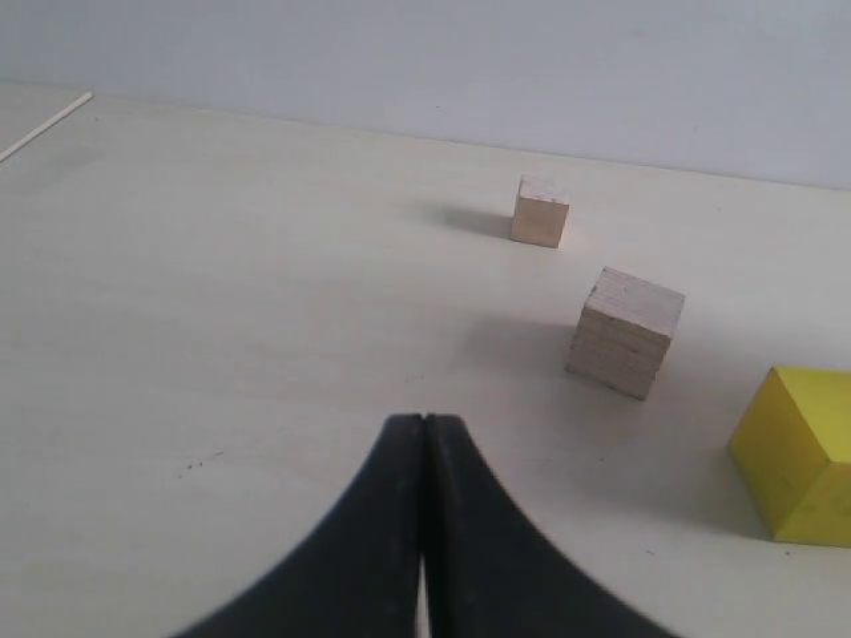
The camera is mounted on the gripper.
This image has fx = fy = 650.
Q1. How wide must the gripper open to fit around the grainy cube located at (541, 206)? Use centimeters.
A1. 3.8

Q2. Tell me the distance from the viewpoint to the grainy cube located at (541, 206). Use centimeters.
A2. 50.0

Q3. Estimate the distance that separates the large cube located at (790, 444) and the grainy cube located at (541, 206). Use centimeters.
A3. 24.8

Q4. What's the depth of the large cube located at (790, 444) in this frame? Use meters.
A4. 0.307

